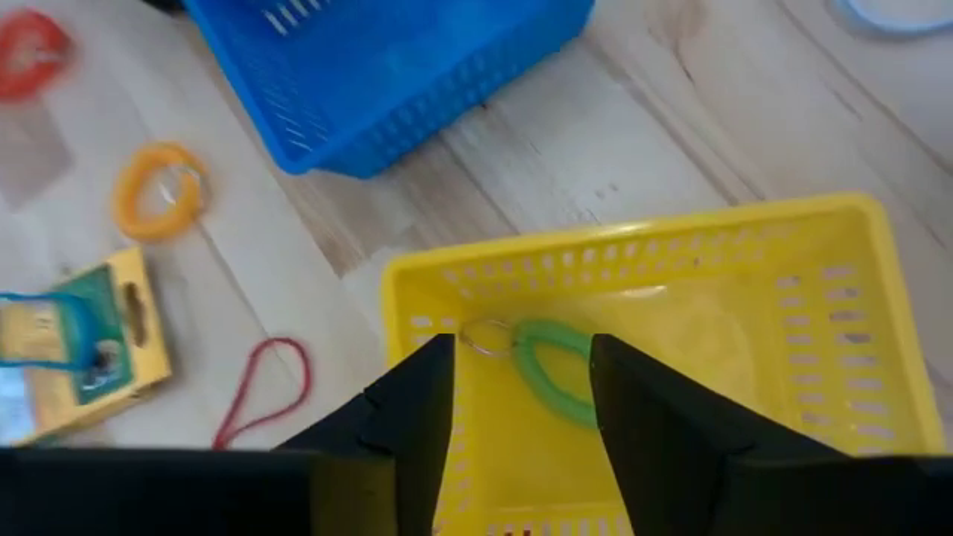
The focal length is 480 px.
Question: Does the yellow bin @ (x=752, y=291) need moving right or left to be centred horizontally in the frame?
A) right
B) left
Answer: B

Question: Is the yellow bin @ (x=752, y=291) to the left or right of the blue bin @ (x=352, y=84) in the image?
A) left
B) right
Answer: B

Question: In the photo, compared with the blue bin @ (x=352, y=84), is the yellow bin @ (x=752, y=291) down or up?
A) down
B) up
Answer: A

